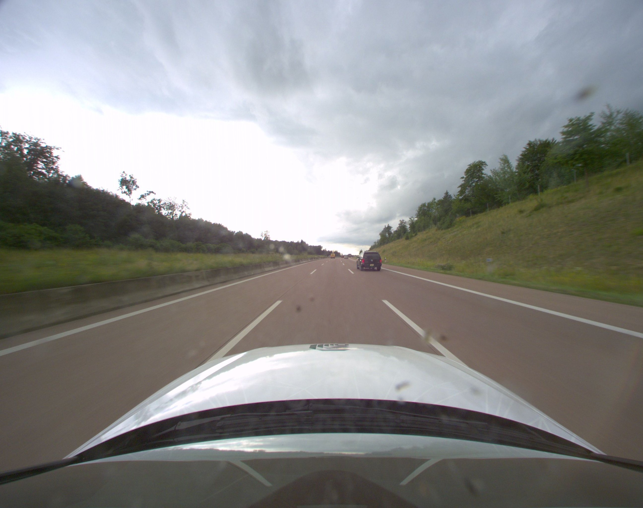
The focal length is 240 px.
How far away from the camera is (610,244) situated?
13272 mm

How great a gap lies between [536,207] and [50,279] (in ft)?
122

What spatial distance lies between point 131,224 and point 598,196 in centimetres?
6922

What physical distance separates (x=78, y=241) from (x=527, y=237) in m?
54.4

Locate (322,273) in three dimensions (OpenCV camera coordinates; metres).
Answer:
(-0.32, 1.69, 19.76)

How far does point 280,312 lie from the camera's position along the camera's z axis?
251 inches

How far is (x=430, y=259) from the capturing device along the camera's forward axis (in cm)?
3290

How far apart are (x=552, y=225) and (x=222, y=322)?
26.6 metres

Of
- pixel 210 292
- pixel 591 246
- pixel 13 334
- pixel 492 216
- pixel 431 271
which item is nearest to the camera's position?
pixel 13 334

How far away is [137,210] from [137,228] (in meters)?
6.02

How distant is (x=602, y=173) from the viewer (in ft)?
80.6

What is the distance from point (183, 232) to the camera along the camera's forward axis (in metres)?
69.8

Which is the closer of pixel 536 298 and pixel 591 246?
pixel 536 298

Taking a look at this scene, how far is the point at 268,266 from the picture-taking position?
2461 centimetres

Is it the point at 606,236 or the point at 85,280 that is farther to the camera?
the point at 606,236

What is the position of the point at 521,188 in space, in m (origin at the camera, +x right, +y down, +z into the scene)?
(34.36, -11.12, 42.20)

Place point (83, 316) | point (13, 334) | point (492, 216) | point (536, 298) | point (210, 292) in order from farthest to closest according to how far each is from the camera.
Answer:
point (492, 216), point (210, 292), point (536, 298), point (83, 316), point (13, 334)

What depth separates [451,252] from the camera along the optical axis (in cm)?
3066

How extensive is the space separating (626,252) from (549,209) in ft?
49.8

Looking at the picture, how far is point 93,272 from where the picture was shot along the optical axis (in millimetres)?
7158

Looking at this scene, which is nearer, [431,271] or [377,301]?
[377,301]

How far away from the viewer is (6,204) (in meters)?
30.7

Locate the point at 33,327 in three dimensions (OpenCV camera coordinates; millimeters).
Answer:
(-6222, 1563, 5122)
